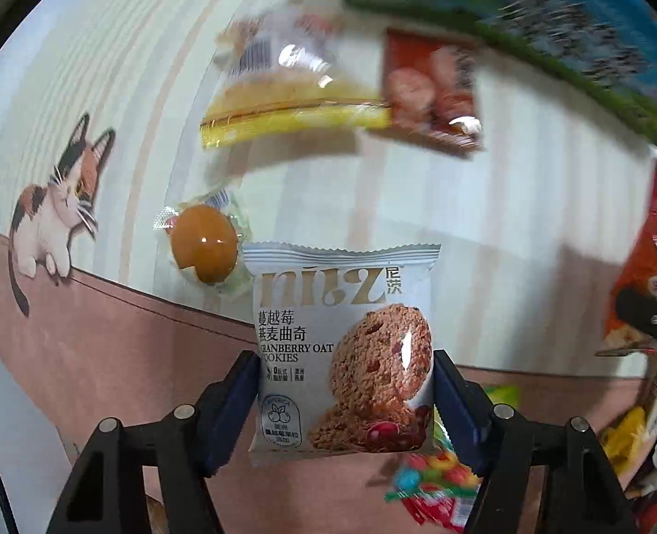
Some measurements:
the dark red biscuit packet @ column 433, row 87 camera distance = 11.9 cm
measured depth of the surface at column 558, row 392 = 12.8 cm
the white cranberry oat cookie packet @ column 342, row 348 z-depth = 9.1 cm
less depth (the surface at column 277, row 427 vs the striped tablecloth @ column 526, row 195) = the surface at column 277, row 427
Euclidean the dark red biscuit packet @ column 433, row 87–the white cranberry oat cookie packet @ column 342, row 348 = 13.2 cm
estimated depth of the surface at column 361, row 38 = 12.3 cm
farther from lens, the surface at column 543, row 214 or the surface at column 318, row 261 = the surface at column 543, row 214
camera range to the surface at column 202, row 443 = 6.1 cm
